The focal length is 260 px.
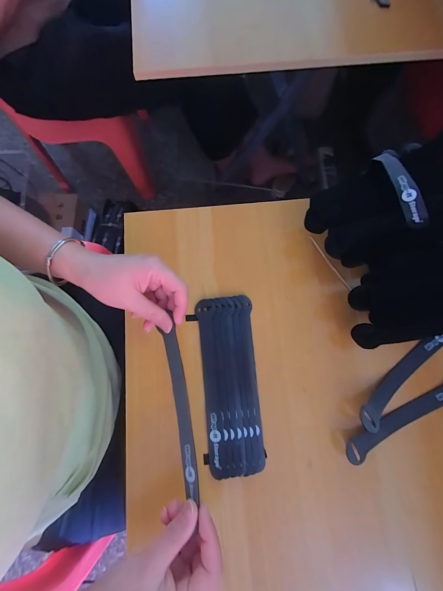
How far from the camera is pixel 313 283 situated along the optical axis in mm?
395

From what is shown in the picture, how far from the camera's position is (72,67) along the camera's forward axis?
0.525 m

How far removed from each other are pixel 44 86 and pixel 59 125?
0.242 feet

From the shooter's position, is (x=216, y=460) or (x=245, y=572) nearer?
(x=216, y=460)

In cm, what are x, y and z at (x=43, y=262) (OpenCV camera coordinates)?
(-17.5, -3.3, 25.2)

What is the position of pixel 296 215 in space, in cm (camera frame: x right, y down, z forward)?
(10.8, -11.6, 37.1)

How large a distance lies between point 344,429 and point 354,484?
0.944ft

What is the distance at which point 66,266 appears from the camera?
252 mm

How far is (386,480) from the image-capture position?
0.476 m

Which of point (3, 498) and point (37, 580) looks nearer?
point (3, 498)

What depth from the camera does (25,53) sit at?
503 mm

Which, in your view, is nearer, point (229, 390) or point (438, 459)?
point (229, 390)

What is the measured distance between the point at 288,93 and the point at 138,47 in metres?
0.333

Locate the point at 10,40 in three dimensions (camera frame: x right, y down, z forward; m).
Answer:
(-0.382, -0.461, 0.463)

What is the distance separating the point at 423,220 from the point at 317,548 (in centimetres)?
54.6

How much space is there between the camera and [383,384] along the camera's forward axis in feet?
1.017

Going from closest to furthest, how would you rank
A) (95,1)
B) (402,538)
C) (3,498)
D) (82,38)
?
1. (3,498)
2. (402,538)
3. (82,38)
4. (95,1)

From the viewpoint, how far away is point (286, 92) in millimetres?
594

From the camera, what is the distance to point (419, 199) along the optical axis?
293 mm

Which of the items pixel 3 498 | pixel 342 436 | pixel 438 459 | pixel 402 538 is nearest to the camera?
pixel 3 498

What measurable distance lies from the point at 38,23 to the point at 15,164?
1.070 feet

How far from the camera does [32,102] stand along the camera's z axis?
0.598m

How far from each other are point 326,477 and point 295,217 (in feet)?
1.719
